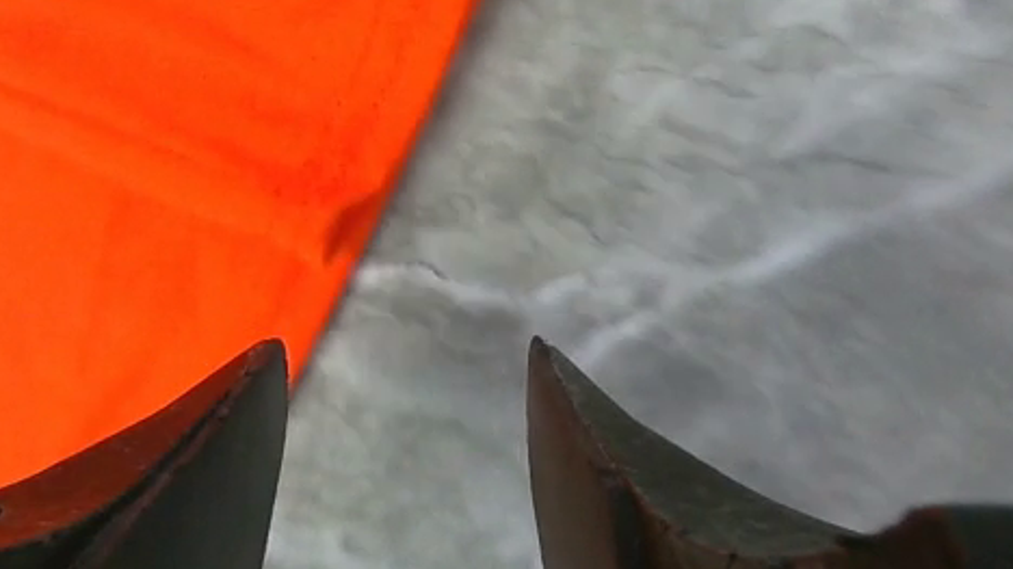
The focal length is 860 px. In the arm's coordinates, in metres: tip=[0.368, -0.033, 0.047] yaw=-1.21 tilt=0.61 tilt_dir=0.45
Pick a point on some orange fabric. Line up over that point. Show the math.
Orange fabric: at (91, 18)
Spot straight below the gripper: (418, 301)
Offset right in the picture: about -0.063 m
Offset up in the picture: about 0.059 m
Picture right, in the arm's axes = (cos(yaw), sin(yaw)) = (cos(-1.21), sin(-1.21)) = (0.353, -0.936)
Picture up, in the arm's axes = (-sin(yaw), cos(yaw)) = (0.936, 0.353)
Move = offset right * picture right + offset up * picture up = -0.063 * (0.353, -0.936) + 0.059 * (0.936, 0.353) = (0.033, 0.080) m
Goal = tip + move = (0.368, -0.033) + (0.033, 0.080) = (0.401, 0.047) m
Length of the move = sqrt(0.033^2 + 0.080^2) = 0.087 m
Lined up before moving (within 0.02 m)? 0.087 >= 0.02, so no
